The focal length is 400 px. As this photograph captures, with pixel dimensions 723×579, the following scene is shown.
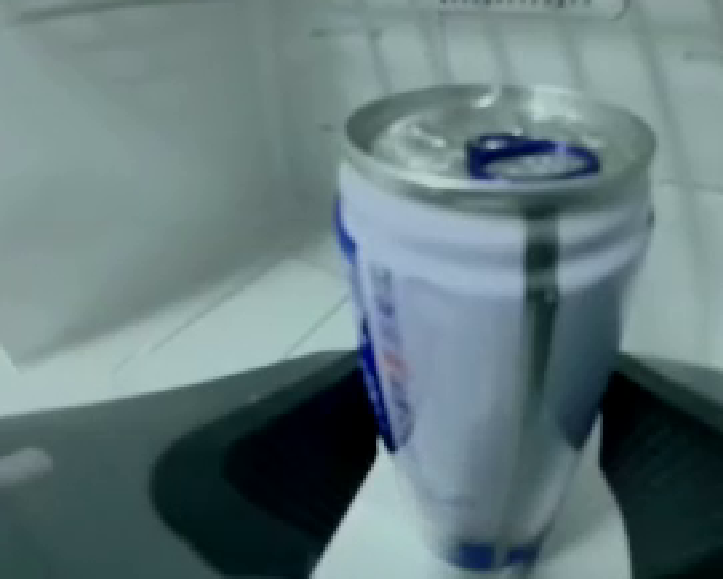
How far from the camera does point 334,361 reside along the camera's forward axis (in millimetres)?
97

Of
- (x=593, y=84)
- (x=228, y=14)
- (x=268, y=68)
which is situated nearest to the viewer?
(x=593, y=84)

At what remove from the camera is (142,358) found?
0.219 meters

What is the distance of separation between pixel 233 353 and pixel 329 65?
169 mm

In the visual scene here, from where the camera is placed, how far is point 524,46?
0.147 m

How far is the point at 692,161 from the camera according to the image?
0.127 metres

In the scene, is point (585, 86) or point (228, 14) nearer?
point (585, 86)

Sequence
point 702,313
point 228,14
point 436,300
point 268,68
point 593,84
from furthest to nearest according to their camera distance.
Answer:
point 268,68 > point 228,14 > point 702,313 > point 593,84 > point 436,300

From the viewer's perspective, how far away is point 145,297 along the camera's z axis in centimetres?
24.9

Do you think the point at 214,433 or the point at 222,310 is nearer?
the point at 214,433

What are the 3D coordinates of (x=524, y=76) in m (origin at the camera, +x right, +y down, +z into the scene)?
(0.072, -0.097, 0.156)

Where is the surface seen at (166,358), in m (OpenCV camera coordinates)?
(-0.101, 0.038, 0.218)

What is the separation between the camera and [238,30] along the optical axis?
222 mm

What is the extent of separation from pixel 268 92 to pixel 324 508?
0.809ft

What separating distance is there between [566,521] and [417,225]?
129mm

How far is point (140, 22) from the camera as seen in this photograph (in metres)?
0.182

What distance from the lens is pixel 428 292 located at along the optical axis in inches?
2.08

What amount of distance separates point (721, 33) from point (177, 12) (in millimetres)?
274

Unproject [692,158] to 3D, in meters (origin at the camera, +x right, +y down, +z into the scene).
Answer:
(0.139, -0.049, 0.126)

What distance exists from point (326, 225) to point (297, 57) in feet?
0.383

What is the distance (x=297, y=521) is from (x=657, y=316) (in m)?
0.190

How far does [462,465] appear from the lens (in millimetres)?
79
